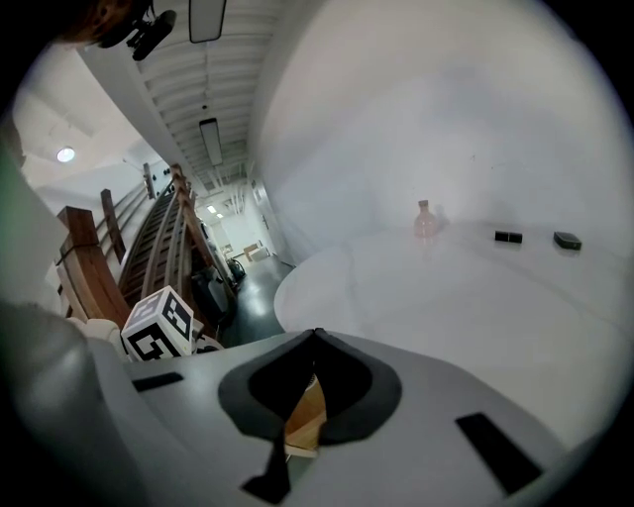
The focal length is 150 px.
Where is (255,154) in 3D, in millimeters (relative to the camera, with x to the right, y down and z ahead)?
(-933, -1553, 1956)

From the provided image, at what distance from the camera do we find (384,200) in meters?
0.634

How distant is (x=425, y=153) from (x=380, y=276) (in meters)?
0.476

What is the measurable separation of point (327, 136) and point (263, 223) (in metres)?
2.784

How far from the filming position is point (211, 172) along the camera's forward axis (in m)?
2.488

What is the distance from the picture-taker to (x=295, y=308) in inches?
11.61

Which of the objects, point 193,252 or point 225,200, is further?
point 225,200

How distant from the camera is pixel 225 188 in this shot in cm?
317.1

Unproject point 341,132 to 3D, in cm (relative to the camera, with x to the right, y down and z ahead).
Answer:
(13.1, -64.0, 64.0)

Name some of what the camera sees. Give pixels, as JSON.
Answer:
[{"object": "wooden drawer", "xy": [307, 421]}]

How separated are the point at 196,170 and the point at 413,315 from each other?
354.0cm

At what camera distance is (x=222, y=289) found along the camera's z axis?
175.1cm

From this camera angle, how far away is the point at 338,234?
3.543 feet

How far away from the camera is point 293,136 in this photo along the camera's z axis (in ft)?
3.225

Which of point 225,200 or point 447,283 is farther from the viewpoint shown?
point 225,200

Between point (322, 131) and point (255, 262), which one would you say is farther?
point (255, 262)

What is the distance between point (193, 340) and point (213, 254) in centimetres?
265.9

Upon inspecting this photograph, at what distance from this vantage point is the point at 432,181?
16.54 inches
